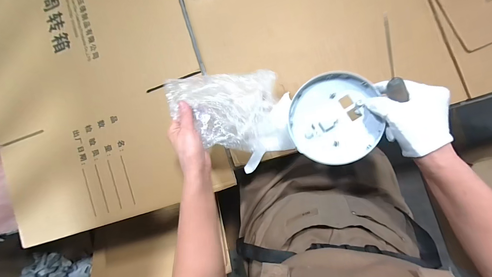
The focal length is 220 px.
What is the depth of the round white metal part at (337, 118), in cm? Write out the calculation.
Edge pixels: (288, 121), (385, 121)
True span ≈ 15.3 cm
Span in the image = 385 - 288 = 97 px
Depth = focal length × true span / span in the image = 220 × 15.3 / 97 = 34.7 cm
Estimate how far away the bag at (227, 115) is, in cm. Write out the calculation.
Edge pixels: (167, 102), (276, 102)
True span ≈ 18.8 cm
Span in the image = 276 - 167 = 109 px
Depth = focal length × true span / span in the image = 220 × 18.8 / 109 = 37.9 cm
